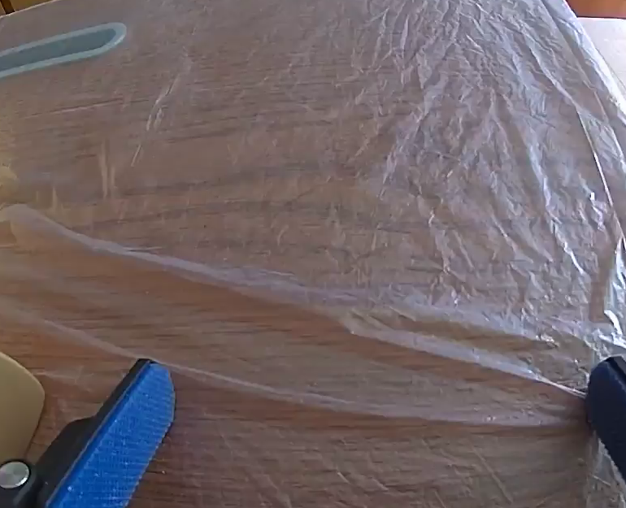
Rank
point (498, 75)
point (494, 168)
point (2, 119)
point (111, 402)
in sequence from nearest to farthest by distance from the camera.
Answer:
point (111, 402), point (494, 168), point (498, 75), point (2, 119)

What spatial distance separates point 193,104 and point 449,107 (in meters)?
0.09

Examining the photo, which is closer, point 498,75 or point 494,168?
point 494,168

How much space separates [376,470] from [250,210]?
0.08m

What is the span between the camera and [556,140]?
0.482ft

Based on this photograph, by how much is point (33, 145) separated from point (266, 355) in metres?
0.13

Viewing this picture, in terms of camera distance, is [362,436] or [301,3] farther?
[301,3]

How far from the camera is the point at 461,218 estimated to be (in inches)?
5.29

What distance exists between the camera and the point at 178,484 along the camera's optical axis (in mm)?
104

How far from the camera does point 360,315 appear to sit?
0.12m

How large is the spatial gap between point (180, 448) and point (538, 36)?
199 mm

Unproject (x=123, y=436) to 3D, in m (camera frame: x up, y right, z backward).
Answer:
(-0.037, -0.039, -0.092)

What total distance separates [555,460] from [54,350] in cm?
13.2

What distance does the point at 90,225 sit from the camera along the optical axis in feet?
0.49

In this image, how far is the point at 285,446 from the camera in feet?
0.35

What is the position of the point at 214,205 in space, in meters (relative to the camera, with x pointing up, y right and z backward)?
(0.014, -0.030, -0.147)

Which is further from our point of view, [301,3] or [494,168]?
[301,3]

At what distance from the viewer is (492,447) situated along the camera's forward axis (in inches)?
3.96

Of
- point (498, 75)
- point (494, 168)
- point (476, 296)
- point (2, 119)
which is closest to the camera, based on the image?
point (476, 296)

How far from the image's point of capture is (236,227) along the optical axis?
0.14 meters

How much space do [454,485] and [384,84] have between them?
132 mm

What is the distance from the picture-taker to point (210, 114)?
17.0 cm

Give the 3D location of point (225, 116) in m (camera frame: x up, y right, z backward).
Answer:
(0.047, -0.031, -0.168)
